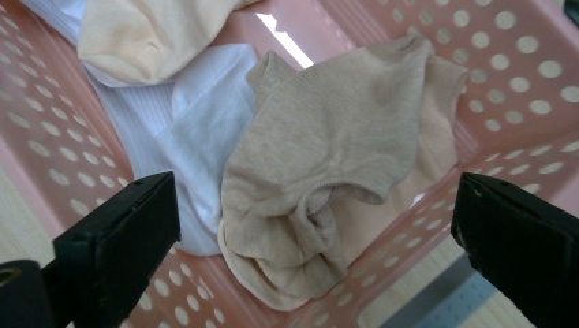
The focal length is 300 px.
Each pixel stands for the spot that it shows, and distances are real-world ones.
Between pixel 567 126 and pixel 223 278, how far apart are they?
0.197m

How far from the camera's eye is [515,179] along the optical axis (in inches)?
5.49

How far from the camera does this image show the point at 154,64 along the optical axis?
6.54 inches

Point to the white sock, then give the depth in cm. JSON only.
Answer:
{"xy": [197, 137], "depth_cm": 16.2}

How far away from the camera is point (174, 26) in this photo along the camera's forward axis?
0.528 feet

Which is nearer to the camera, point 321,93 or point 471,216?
point 471,216

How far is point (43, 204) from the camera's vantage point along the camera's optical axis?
4.13 inches

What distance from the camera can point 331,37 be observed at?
20.4 centimetres

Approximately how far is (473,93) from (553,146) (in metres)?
0.052

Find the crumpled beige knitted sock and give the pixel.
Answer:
(333,170)

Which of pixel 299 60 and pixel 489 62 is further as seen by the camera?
pixel 299 60

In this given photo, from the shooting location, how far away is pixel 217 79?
173 mm

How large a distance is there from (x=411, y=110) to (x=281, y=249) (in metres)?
0.103

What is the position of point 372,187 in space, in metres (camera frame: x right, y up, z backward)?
(0.039, -0.011, -0.138)

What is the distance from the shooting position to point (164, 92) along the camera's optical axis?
0.187m

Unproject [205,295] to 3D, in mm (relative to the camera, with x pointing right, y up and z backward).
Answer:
(-45, -72, -161)

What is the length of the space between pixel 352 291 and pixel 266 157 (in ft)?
0.270

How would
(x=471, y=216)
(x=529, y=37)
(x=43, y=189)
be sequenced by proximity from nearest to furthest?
(x=471, y=216)
(x=43, y=189)
(x=529, y=37)

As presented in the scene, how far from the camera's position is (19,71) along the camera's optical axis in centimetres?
14.7
